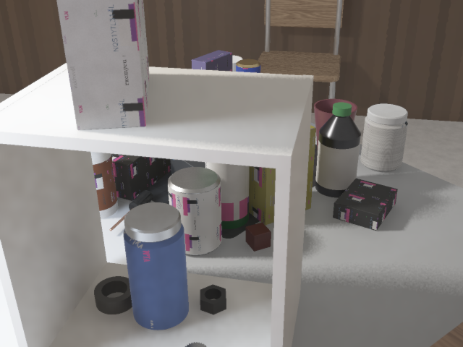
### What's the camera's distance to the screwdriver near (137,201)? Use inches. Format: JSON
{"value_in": 34.9}

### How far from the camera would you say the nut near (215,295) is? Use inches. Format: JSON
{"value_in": 27.1}

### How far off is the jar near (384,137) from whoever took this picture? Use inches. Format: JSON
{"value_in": 38.2}

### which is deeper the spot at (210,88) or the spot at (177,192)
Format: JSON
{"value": "spot at (177,192)"}

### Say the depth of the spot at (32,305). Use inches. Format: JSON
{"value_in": 22.9}

